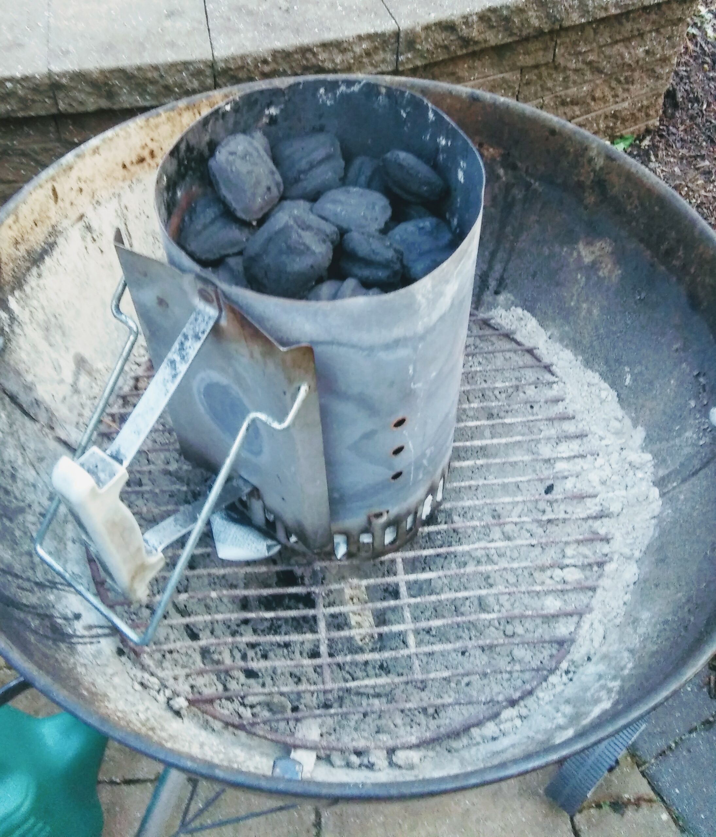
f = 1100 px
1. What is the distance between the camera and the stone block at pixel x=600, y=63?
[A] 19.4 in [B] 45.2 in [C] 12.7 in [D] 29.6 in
B
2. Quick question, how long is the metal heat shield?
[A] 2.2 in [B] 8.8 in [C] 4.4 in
B
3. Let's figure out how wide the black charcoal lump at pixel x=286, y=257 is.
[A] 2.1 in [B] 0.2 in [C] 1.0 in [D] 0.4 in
A
